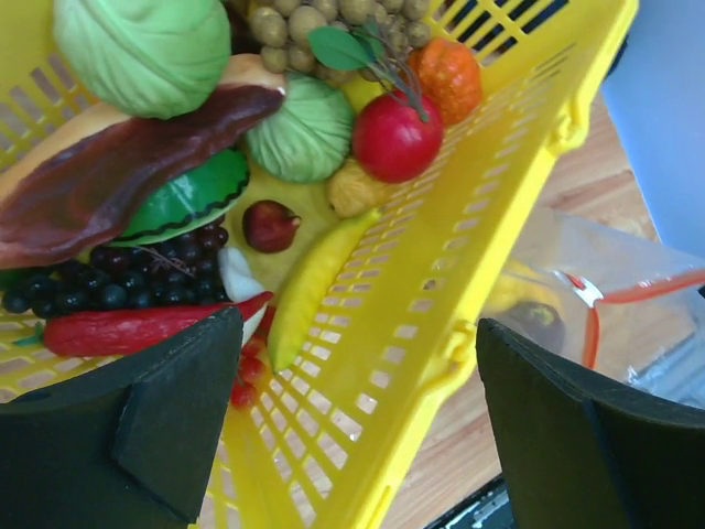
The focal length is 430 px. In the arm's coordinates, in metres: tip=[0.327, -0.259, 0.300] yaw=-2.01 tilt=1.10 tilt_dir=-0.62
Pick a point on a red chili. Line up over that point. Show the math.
Red chili: at (118, 331)
Where the gripper would land: (263, 339)
Offset right in the picture ≈ -0.104 m
Offset up in the picture ≈ 0.000 m
Picture right, in the arm's axes = (cos(yaw), sin(yaw)) = (cos(-2.01), sin(-2.01)) = (-0.425, -0.905)
Picture up, in the arm's axes = (-sin(yaw), cos(yaw)) = (0.905, -0.425)
Move = offset right × picture right + offset up × picture up = -0.104 × (-0.425, -0.905) + 0.000 × (0.905, -0.425) = (0.044, 0.094) m
New position = tip + move = (0.327, -0.259) + (0.044, 0.094) = (0.371, -0.165) m
Distance to move = √(0.044² + 0.094²) = 0.104 m
Lined up already (within 0.02 m)? 0.104 ≥ 0.02, so no
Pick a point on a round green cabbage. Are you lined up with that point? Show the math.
Round green cabbage: at (152, 57)
Where the gripper would land: (263, 339)
Offset right in the picture ≈ -0.093 m
Offset up in the picture ≈ 0.155 m
Picture right, in the arm's axes = (cos(yaw), sin(yaw)) = (cos(-2.01), sin(-2.01)) = (-0.425, -0.905)
Picture up, in the arm's axes = (-sin(yaw), cos(yaw)) = (0.905, -0.425)
Move = offset right × picture right + offset up × picture up = -0.093 × (-0.425, -0.905) + 0.155 × (0.905, -0.425) = (0.180, 0.018) m
New position = tip + move = (0.327, -0.259) + (0.180, 0.018) = (0.507, -0.241) m
Distance to move = √(0.180² + 0.018²) = 0.181 m
Lined up (within 0.02 m)? 0.181 ≥ 0.02, so no
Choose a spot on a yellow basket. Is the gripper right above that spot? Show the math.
Yellow basket: at (322, 452)
Where the gripper would land: (263, 339)
Offset right in the picture ≈ 0.017 m
Offset up in the picture ≈ -0.065 m
Picture right, in the arm's axes = (cos(yaw), sin(yaw)) = (cos(-2.01), sin(-2.01)) = (-0.425, -0.905)
Picture up, in the arm's axes = (-sin(yaw), cos(yaw)) = (0.905, -0.425)
Move = offset right × picture right + offset up × picture up = 0.017 × (-0.425, -0.905) + (-0.065) × (0.905, -0.425) = (-0.066, 0.012) m
New position = tip + move = (0.327, -0.259) + (-0.066, 0.012) = (0.261, -0.247) m
Distance to move = √((-0.066)² + 0.012²) = 0.067 m
Lined up (within 0.02 m)? 0.067 ≥ 0.02, so no
